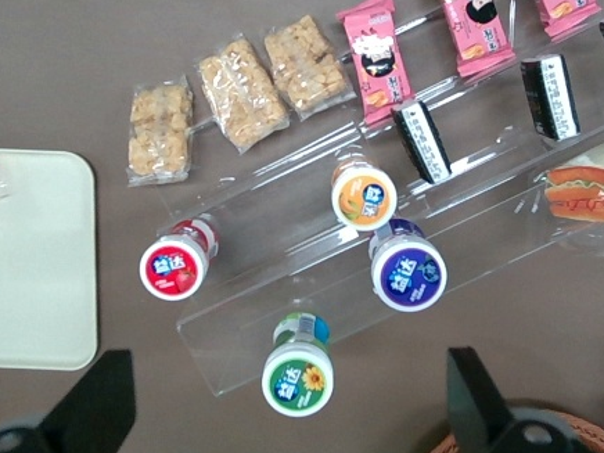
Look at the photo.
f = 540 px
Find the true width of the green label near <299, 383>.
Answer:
About 4.0 centimeters.
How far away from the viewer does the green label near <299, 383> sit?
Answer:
Estimated at 40.8 centimeters.
